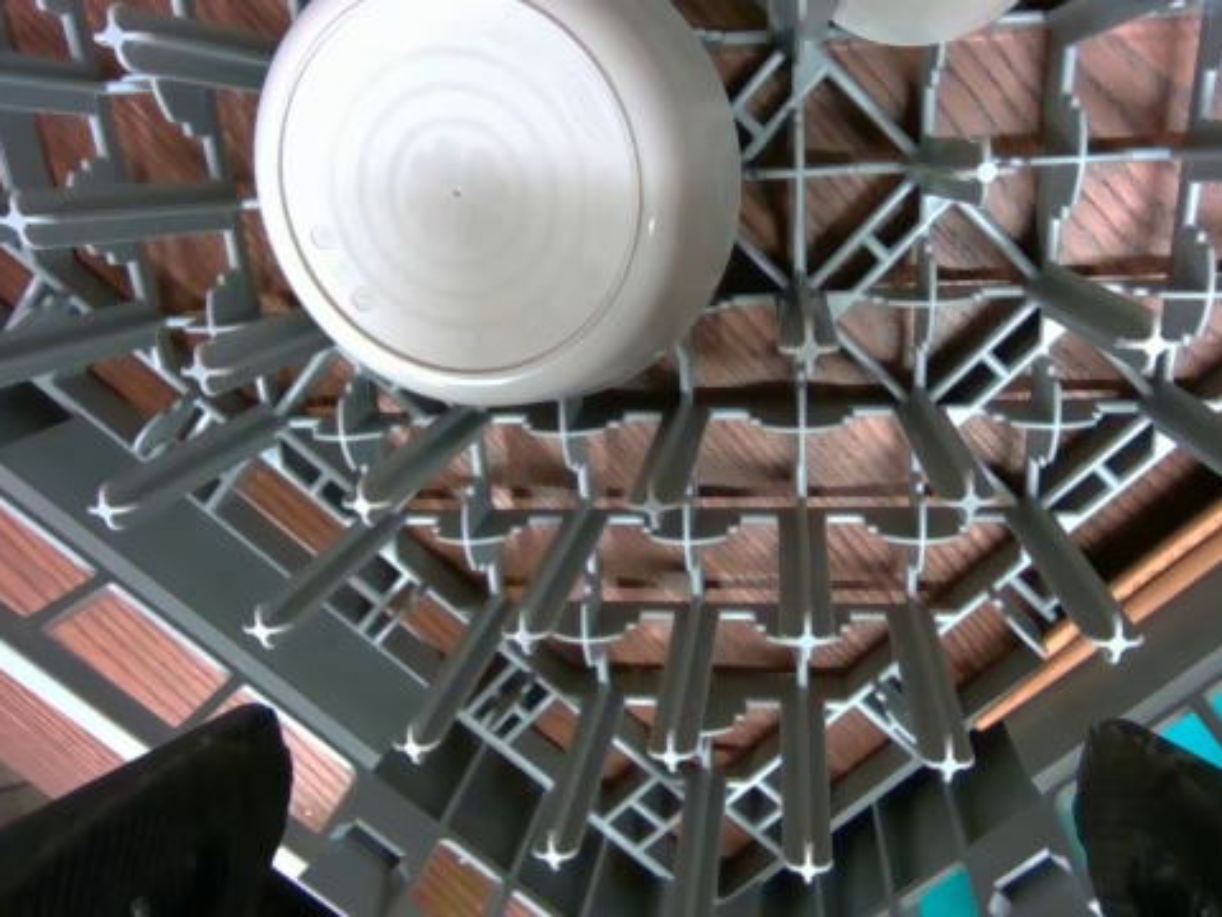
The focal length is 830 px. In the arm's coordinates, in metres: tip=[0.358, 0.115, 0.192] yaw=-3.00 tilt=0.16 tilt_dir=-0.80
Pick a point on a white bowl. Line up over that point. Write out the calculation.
White bowl: pixel (500, 156)
Spot straight below the gripper: (740, 379)
Gap right in the picture: about -0.049 m
Gap up in the picture: about 0.068 m
Picture right, in the arm's axes = (cos(yaw), sin(yaw)) = (cos(-3.00), sin(-3.00)) = (-0.990, -0.141)
Picture up, in the arm's axes = (-sin(yaw), cos(yaw)) = (0.141, -0.990)
Move = gap right * picture right + gap up * picture up = -0.049 * (-0.990, -0.141) + 0.068 * (0.141, -0.990) = (0.058, -0.060) m
Target = tip + move = (0.358, 0.115) + (0.058, -0.060) = (0.416, 0.055) m
Distance to move = sqrt(0.058^2 + (-0.060)^2) = 0.083 m
Lined up to begin with (within 0.02 m)? 0.083 >= 0.02, so no
